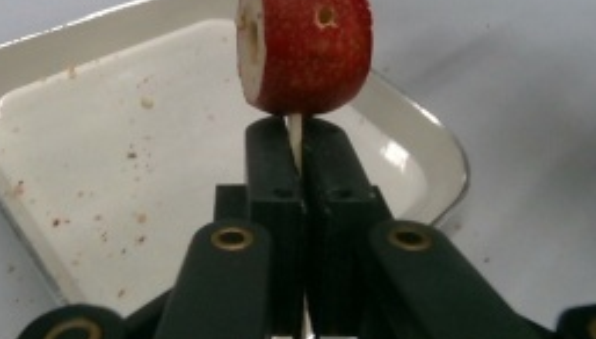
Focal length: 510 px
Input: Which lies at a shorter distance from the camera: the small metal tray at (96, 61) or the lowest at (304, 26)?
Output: The closer one is the lowest.
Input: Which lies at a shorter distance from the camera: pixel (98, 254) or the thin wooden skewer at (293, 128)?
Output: The closer one is the thin wooden skewer at (293, 128).
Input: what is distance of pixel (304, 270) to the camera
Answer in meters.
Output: Maybe 0.085 meters.
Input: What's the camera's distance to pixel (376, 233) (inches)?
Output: The depth is 2.9 inches.
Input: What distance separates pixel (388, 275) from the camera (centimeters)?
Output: Estimated at 6.7 centimeters.
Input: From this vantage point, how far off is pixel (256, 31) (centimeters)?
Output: Roughly 9.1 centimeters from the viewpoint.
